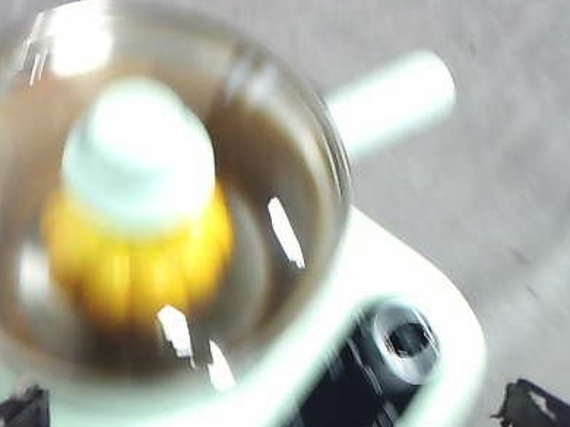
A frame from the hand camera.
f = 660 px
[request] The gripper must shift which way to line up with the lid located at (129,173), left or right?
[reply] Left
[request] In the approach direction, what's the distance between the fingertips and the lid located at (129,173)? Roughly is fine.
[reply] 10 cm
